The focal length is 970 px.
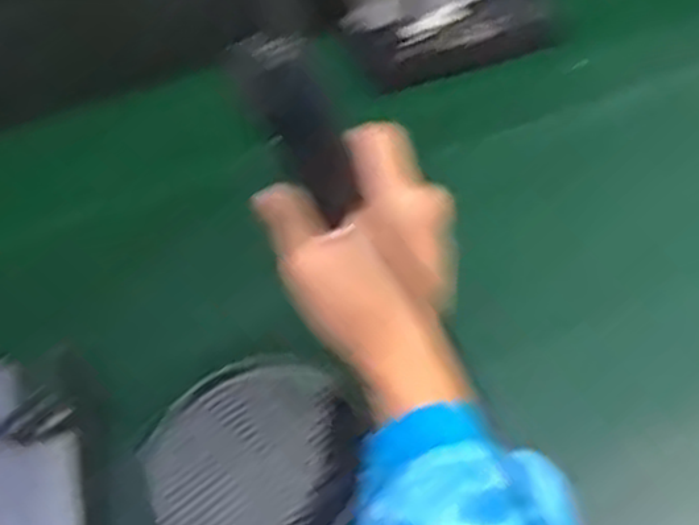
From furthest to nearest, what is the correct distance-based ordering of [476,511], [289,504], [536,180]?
[536,180] → [289,504] → [476,511]

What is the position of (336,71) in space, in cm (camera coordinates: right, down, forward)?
(-0.9, -13.8, 70.4)

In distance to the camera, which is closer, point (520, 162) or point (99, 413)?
point (99, 413)

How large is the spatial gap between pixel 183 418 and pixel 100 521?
0.07 m

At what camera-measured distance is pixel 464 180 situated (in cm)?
65.8

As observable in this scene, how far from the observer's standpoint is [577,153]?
0.66 meters

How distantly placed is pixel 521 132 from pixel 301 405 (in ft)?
0.84

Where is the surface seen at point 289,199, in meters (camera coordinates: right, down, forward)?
(-0.030, -0.031, 0.488)

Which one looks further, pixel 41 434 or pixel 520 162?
pixel 520 162

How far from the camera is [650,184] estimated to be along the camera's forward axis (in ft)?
2.11

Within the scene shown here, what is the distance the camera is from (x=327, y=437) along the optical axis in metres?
0.53

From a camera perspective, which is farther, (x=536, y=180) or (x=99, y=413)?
(x=536, y=180)

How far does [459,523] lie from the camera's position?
1.269 ft

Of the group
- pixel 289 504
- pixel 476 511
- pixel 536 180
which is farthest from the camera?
pixel 536 180

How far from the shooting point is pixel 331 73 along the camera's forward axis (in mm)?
703

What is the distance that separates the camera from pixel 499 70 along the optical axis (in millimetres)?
693

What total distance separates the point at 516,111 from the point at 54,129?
0.33 m

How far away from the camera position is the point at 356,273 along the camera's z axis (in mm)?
451

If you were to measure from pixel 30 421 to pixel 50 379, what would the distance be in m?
0.02

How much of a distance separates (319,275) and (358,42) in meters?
0.30

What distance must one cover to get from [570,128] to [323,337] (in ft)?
0.93

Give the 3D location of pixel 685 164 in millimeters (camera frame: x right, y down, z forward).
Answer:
(225, -66, 643)

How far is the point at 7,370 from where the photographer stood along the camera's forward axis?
551mm
